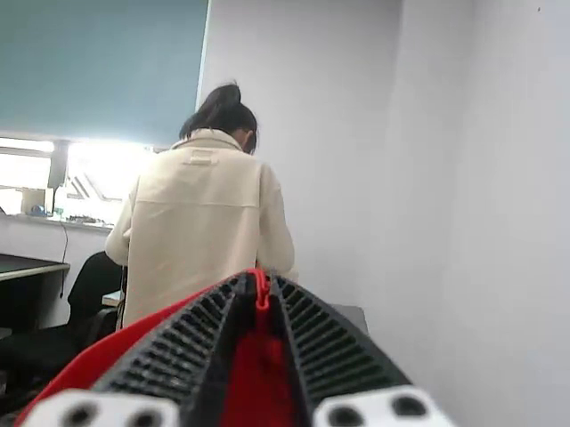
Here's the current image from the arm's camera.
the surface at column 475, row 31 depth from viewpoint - 1.415 m.
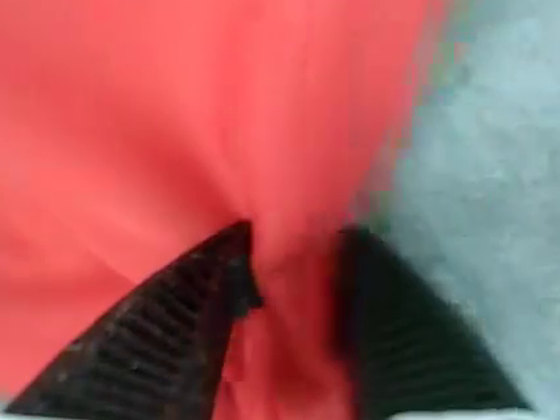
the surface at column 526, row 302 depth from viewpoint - 0.128 m.
